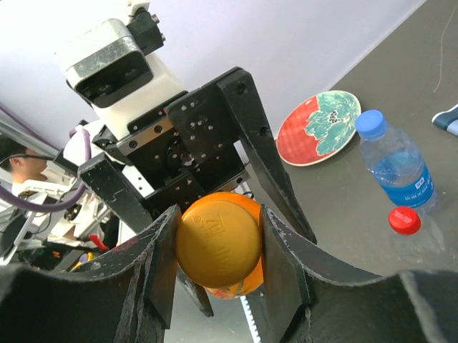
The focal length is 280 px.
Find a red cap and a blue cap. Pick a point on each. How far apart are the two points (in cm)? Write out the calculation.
Red cap: at (404, 221), depth ≈ 30.4 cm
Blue cap: at (371, 124), depth ≈ 32.4 cm
Gap in the image plane ≈ 11.2 cm
Depth gap = 32.4 - 30.4 = 2.0 cm
Straight-line distance = sqrt(gap in the image plane^2 + depth gap^2) = sqrt(11.2^2 + 2.0^2) = 11.4 cm
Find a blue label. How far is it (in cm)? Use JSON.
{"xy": [412, 196], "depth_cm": 39.1}
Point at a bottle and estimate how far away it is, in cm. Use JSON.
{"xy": [393, 158], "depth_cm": 34.7}
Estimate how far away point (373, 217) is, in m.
0.491
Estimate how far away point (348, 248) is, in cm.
49.3
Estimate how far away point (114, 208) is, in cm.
18.0
